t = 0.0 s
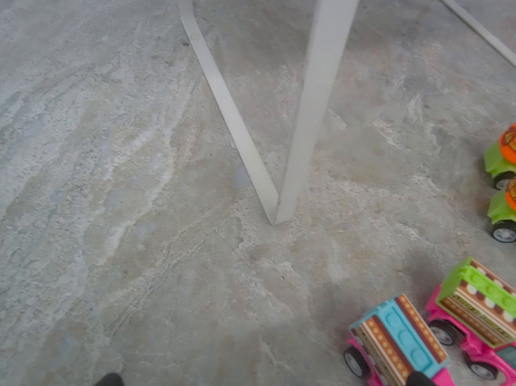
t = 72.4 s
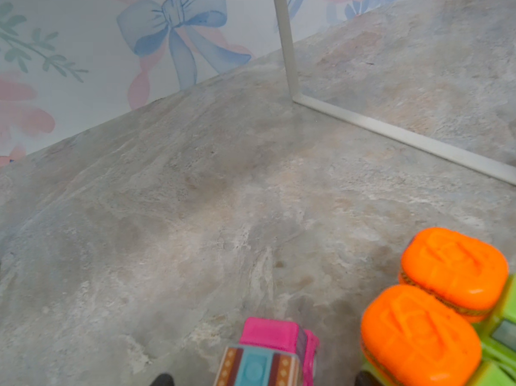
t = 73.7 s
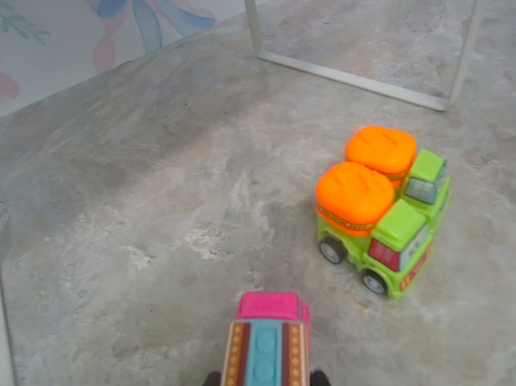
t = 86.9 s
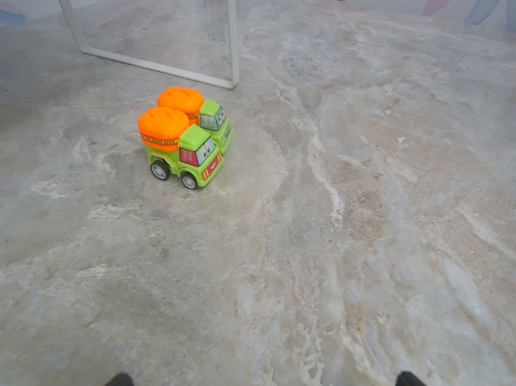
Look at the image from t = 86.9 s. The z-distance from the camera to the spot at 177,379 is 11 cm.
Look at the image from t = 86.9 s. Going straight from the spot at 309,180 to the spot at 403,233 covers 7 cm.
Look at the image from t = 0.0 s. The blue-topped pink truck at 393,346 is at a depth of 11 cm.
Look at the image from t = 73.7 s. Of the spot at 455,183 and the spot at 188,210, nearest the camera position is the spot at 455,183.
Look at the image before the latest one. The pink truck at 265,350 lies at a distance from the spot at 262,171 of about 13 cm.
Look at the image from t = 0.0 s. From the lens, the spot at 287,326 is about 14 cm away.
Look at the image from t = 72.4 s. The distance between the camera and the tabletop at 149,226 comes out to 20 cm.
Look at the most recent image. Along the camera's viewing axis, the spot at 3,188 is 19 cm out.
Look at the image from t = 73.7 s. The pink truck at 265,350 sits 8 cm from the camera.
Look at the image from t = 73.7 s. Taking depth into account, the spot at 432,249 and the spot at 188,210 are 13 cm apart.
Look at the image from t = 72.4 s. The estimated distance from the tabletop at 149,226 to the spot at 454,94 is 26 cm.
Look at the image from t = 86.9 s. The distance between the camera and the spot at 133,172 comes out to 21 cm.
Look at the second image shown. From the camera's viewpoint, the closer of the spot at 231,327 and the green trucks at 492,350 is the green trucks at 492,350.
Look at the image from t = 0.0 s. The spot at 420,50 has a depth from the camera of 28 cm.
